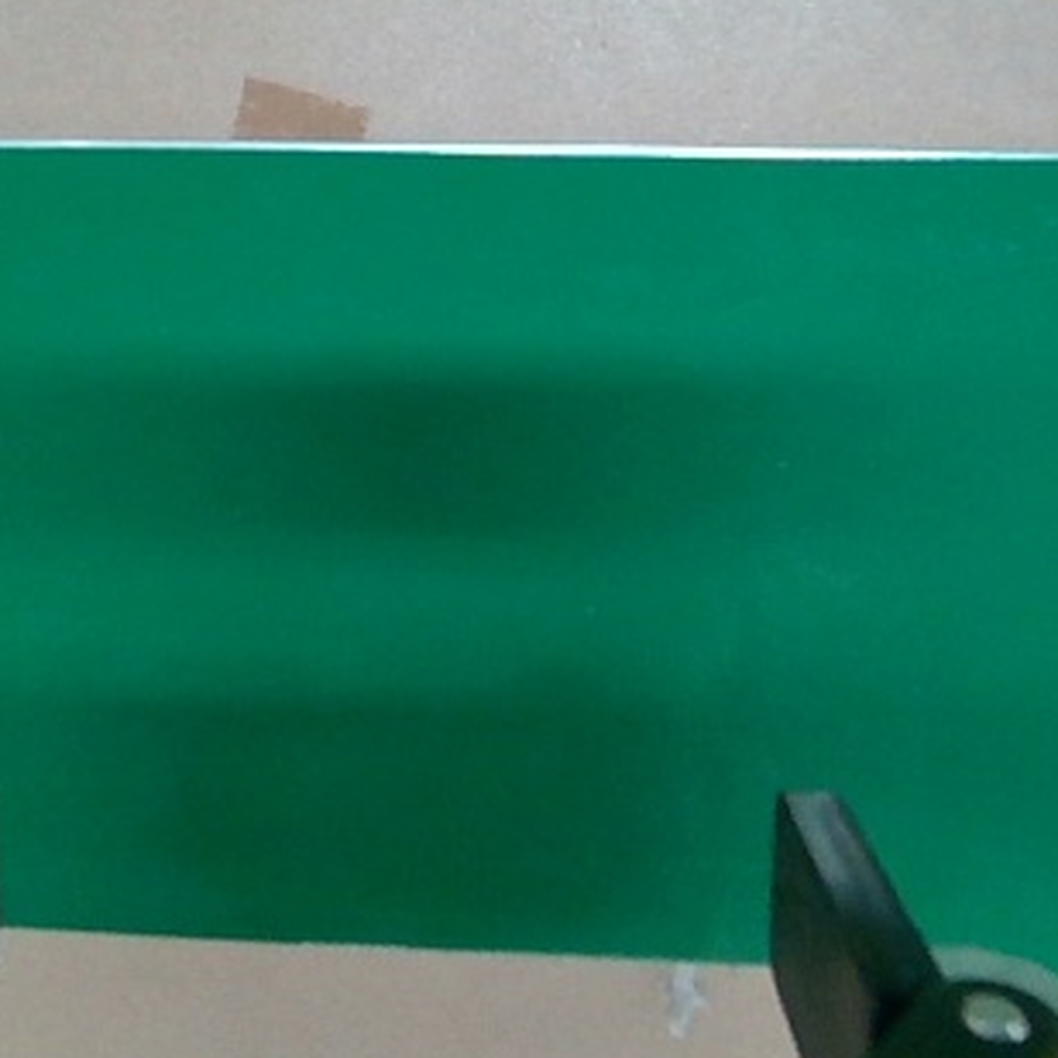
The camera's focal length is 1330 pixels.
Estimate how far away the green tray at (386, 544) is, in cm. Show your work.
True span ≈ 14.3 cm
Edge pixels: (470, 942), (478, 159)
Apparent span = sqrt((478 - 470)^2 + (942 - 159)^2) = 783 px
Depth = focal length * true span / apparent span = 1330 * 14.3 / 783 = 24.3 cm
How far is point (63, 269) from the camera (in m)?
0.235
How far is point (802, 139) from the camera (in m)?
0.293
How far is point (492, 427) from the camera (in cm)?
23.3
